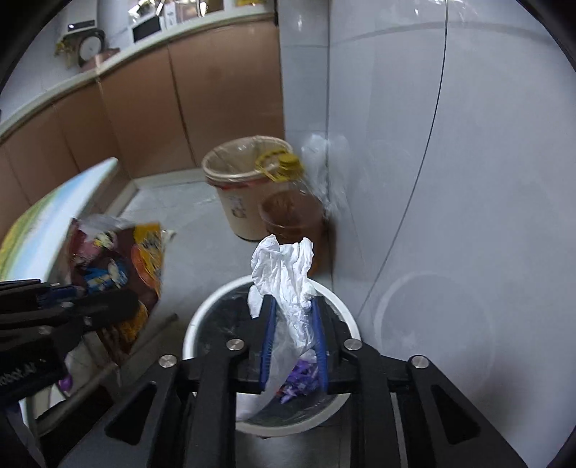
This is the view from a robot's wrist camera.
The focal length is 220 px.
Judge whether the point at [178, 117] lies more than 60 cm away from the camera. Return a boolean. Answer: true
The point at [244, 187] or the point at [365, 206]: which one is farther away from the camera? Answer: Probably the point at [244, 187].
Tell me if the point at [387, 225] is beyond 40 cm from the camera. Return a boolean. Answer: false
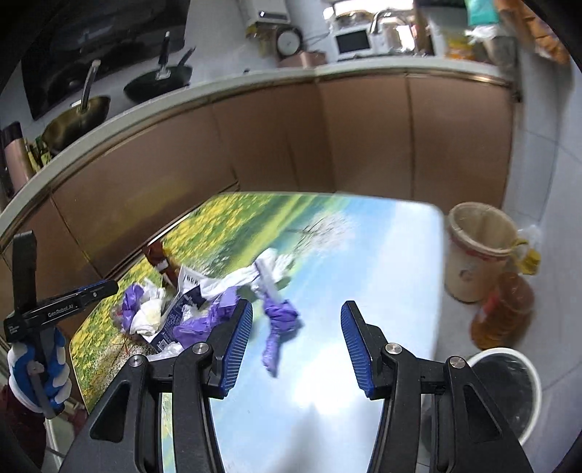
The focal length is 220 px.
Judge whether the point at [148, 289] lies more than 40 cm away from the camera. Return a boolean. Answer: false
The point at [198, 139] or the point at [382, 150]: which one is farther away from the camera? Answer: Probably the point at [382, 150].
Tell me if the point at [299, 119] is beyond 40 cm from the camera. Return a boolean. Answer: true
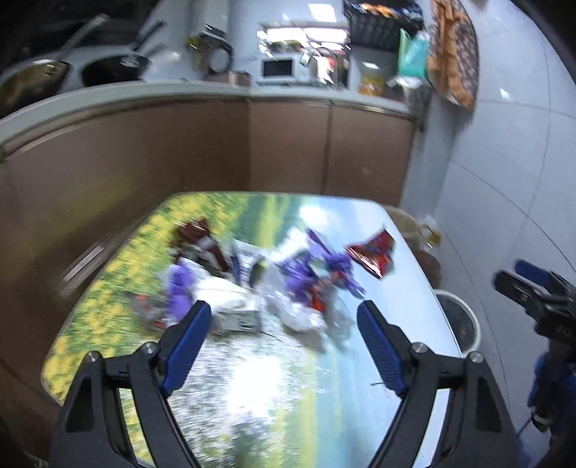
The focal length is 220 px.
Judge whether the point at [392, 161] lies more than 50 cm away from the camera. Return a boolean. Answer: true
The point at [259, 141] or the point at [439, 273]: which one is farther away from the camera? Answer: Probably the point at [259, 141].
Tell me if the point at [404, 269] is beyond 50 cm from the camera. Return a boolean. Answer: false
